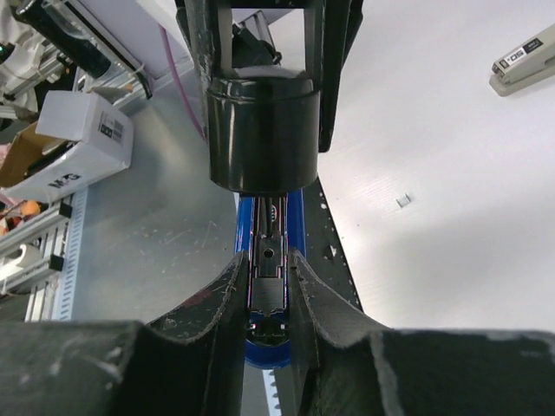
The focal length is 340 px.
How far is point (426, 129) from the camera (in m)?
0.42
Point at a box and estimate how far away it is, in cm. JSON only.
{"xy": [80, 117], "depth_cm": 61.1}
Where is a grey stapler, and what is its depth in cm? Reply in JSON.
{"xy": [529, 64], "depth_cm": 36.9}
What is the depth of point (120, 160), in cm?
65.9
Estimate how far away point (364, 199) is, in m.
0.42
